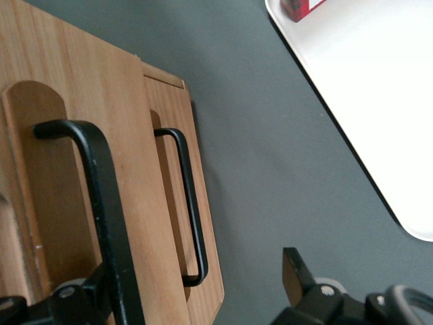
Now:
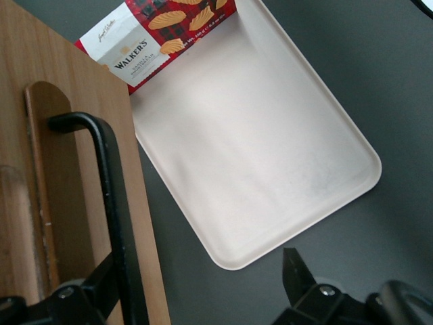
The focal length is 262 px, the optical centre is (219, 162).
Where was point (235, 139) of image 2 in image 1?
out of view
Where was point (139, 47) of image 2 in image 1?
out of view
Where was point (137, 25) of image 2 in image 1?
out of view
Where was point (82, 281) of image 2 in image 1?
on the gripper
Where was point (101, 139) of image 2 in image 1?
moved
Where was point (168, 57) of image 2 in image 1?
out of view
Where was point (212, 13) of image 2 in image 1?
out of view
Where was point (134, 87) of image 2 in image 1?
[309, 10]
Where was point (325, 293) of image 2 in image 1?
on the gripper
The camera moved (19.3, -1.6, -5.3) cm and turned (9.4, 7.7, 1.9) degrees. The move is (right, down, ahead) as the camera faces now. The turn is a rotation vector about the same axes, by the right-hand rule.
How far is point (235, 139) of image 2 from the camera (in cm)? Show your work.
Match in image 1: out of view, so can't triangulate
Depth by eye ≈ 38.8 cm
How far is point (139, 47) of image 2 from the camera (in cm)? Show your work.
Match in image 1: out of view, so can't triangulate
Depth by eye ≈ 34.3 cm
